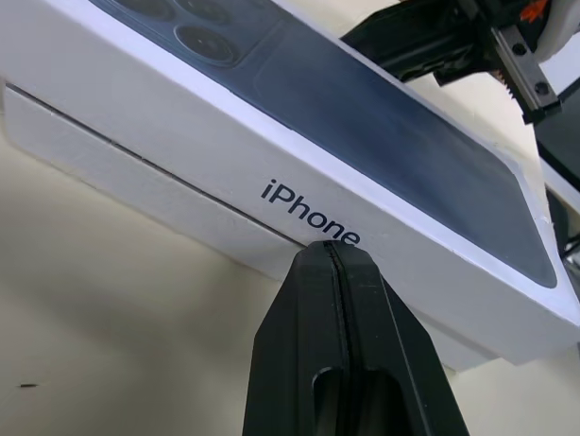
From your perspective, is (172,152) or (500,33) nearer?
(172,152)

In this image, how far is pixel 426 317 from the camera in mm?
114

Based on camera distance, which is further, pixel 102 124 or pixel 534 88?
pixel 534 88

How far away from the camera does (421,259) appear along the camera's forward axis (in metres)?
0.098

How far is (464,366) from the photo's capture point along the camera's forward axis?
0.128 metres

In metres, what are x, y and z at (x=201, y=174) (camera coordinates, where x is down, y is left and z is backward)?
(-0.011, 0.022, -0.093)

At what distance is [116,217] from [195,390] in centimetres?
5.0

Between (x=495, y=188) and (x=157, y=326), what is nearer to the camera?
(x=157, y=326)

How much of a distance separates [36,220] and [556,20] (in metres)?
0.198

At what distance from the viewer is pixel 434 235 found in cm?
9.3

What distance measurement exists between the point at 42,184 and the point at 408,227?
0.095 m

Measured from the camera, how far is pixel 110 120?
8.8 centimetres

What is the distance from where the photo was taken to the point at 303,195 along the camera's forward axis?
0.091 metres

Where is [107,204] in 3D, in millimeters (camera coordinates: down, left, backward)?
(-4, 50, -103)

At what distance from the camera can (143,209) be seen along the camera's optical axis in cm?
10.5

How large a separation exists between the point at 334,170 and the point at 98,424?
7.4 centimetres

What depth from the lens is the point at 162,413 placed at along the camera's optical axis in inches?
3.23

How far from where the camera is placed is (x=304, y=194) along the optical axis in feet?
0.297

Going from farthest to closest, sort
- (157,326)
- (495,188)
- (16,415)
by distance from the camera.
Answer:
(495,188), (157,326), (16,415)

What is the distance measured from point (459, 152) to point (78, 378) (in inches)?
5.40

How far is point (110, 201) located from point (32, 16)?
0.046 m

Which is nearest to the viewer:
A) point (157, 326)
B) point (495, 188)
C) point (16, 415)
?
point (16, 415)

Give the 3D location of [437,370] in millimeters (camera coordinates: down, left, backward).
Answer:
(25, -24, -60)
